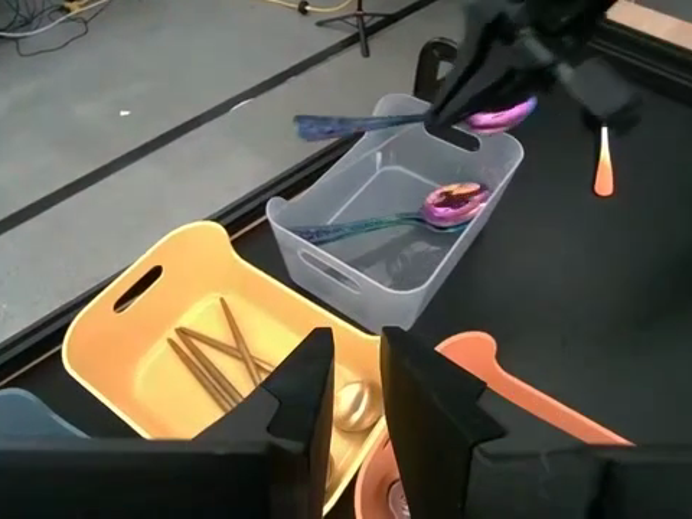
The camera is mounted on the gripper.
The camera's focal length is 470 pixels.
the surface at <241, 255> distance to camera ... 1.4 feet
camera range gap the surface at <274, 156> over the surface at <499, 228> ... 4.2 feet
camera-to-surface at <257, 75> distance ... 6.7 feet
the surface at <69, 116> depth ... 6.1 feet
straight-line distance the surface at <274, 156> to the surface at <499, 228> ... 4.5 feet
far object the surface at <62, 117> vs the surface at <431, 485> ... The surface at <62, 117>
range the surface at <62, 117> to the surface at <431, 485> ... 7.4 feet
